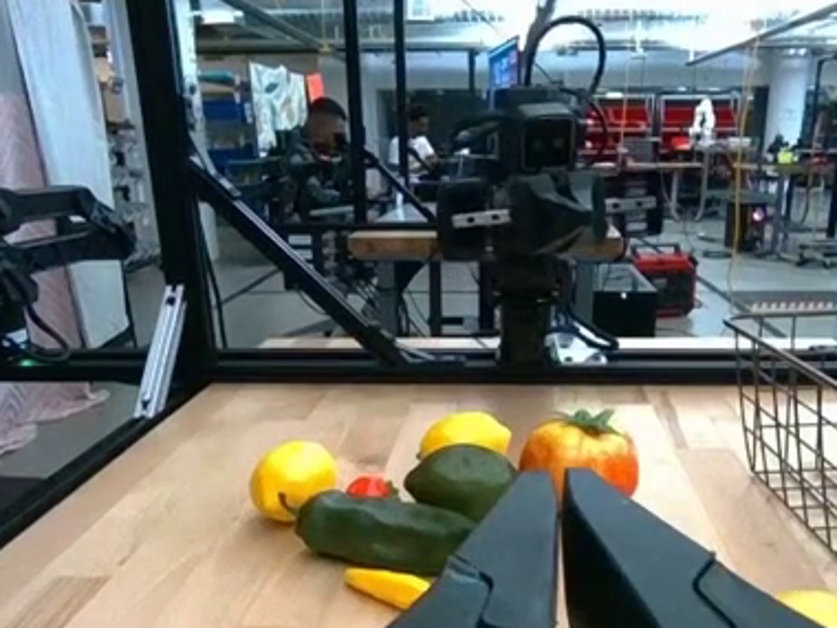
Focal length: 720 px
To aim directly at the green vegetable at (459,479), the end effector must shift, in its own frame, down.
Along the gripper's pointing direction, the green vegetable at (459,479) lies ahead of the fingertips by 32.0 centimeters.
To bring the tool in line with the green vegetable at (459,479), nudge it left.
